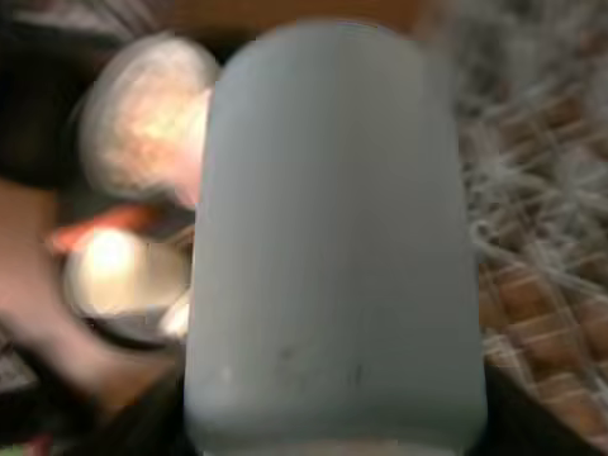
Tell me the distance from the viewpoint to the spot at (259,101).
Maybe 8.4 centimeters.
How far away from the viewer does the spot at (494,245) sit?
Its depth is about 28.9 centimeters.
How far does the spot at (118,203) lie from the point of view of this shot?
51.2 centimeters or so.
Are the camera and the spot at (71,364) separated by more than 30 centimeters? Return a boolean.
True
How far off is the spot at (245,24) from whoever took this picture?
Close to 48.0 centimeters.
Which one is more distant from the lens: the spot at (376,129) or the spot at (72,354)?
The farther one is the spot at (72,354).
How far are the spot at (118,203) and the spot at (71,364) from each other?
I'd say 19.8 centimeters.
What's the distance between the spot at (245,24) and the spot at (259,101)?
Just about 45.2 centimeters.
